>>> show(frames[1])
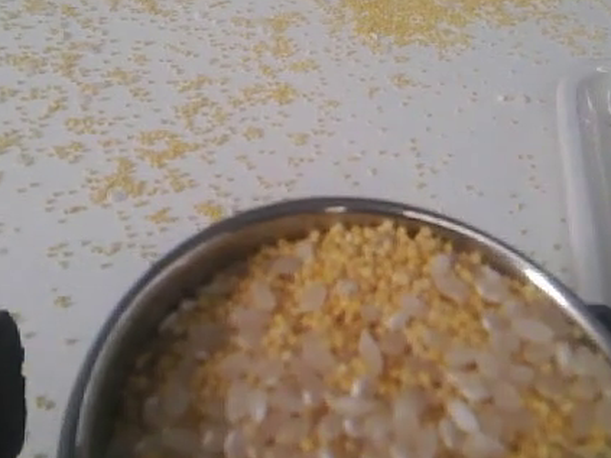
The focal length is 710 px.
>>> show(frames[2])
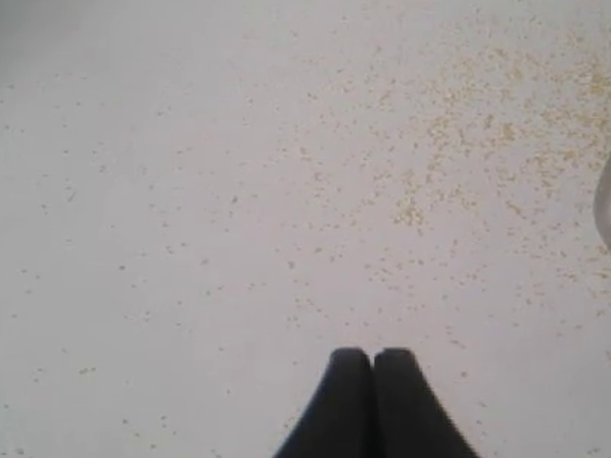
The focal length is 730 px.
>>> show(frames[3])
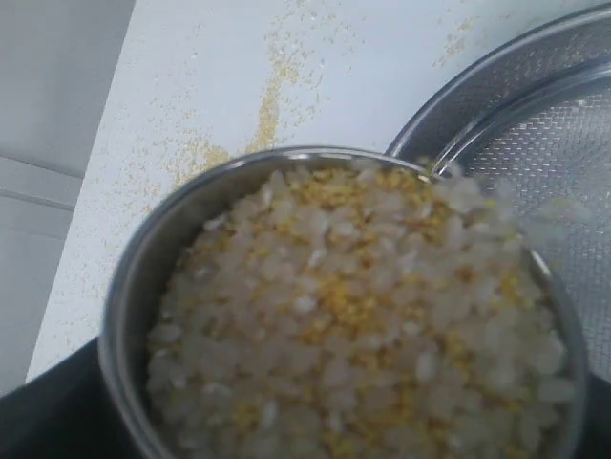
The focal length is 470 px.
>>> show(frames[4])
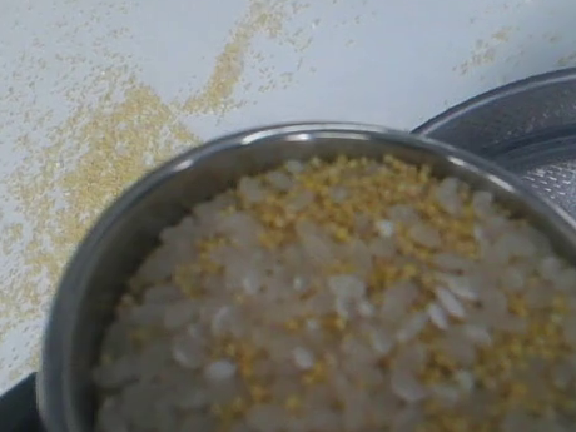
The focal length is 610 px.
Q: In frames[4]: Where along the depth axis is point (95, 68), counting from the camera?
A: 40.6cm
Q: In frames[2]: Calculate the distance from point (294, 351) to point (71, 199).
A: 21.5cm
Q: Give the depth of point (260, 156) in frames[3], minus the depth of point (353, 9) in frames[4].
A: -22.5cm
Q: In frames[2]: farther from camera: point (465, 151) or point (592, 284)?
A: point (465, 151)
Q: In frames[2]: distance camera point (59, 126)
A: 59.4cm
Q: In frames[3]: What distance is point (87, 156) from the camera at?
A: 94.6cm
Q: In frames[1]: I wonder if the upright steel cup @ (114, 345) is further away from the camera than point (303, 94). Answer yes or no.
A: no
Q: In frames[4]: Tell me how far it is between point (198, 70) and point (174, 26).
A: 4.5cm
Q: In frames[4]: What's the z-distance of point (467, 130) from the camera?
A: 22.8cm
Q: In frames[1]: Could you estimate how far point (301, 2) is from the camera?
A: 27.7cm
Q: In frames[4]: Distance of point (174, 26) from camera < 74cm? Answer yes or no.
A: yes
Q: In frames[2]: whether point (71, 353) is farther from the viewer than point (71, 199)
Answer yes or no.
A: no
